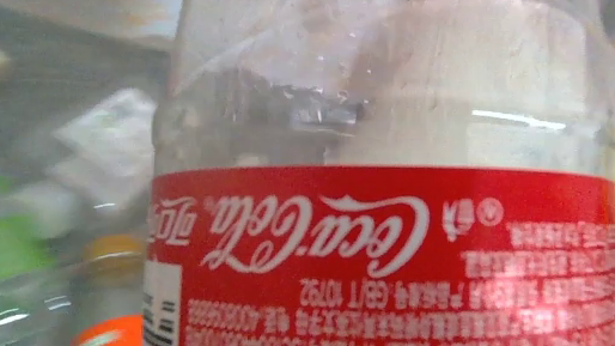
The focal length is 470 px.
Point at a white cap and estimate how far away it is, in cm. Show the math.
Location: (53, 205)
Edge pixels: (35, 183), (68, 231)
Size in the image = sqrt((68 - 35)^2 + (231 - 183)^2) = 58 px
Physical size: about 3.9 cm
Depth = focal length * physical size / size in the image = 470 * 3.9 / 58 = 31.6 cm
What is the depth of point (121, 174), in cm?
35.7
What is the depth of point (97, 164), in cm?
35.1
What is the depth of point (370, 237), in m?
0.051
